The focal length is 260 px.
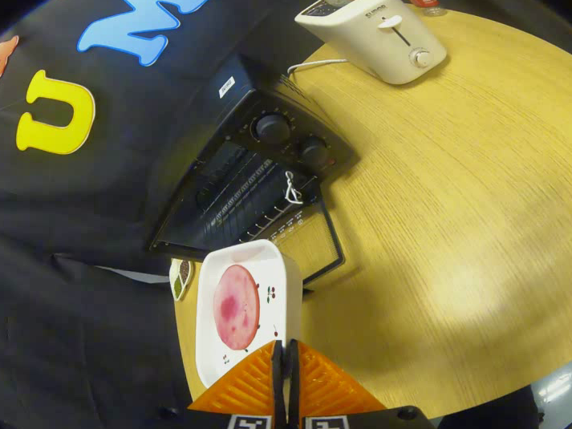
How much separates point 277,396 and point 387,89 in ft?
1.521

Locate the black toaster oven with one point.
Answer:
(262,168)

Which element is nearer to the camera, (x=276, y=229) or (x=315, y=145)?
(x=315, y=145)

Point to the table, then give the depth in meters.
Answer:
[479, 209], 0.214 meters

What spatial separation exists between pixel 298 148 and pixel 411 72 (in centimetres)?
21.4

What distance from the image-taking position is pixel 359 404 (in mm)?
70

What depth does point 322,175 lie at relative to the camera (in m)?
0.329

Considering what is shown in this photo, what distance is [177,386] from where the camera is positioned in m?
0.575

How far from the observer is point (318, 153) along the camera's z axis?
286mm

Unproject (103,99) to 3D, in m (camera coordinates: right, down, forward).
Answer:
(-0.509, -0.388, 0.506)

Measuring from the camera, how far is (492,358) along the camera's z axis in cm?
13.8

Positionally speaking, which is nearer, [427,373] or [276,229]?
[427,373]

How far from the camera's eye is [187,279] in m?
0.614

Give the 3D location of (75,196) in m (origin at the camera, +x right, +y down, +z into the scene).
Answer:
(-0.744, -0.096, 0.678)

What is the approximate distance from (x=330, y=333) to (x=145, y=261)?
37.74 inches

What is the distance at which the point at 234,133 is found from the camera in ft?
0.845

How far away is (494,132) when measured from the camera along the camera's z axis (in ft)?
0.701

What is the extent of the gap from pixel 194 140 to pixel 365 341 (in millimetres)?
352

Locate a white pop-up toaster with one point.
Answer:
[375, 32]

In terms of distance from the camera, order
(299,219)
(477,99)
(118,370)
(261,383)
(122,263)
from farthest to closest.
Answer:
1. (122,263)
2. (118,370)
3. (299,219)
4. (477,99)
5. (261,383)

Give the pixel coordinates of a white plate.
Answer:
[270,281]
